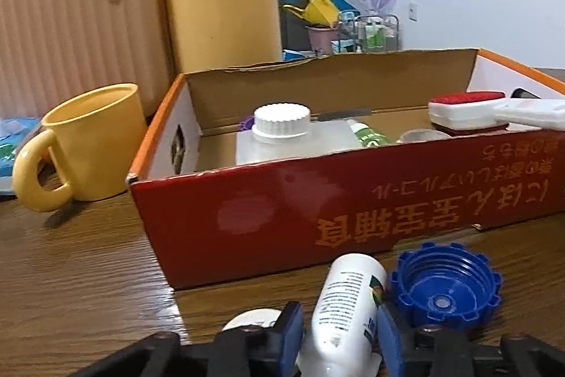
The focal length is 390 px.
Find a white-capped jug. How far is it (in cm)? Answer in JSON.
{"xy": [279, 131], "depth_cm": 24.4}
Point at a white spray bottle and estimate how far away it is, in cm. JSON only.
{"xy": [348, 311], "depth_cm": 15.6}
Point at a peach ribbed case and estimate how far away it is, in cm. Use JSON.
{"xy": [54, 21], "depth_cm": 31.7}
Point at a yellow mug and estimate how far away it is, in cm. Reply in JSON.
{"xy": [91, 141], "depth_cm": 26.1}
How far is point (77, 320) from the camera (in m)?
0.18
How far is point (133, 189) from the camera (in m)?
0.16
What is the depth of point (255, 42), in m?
0.42
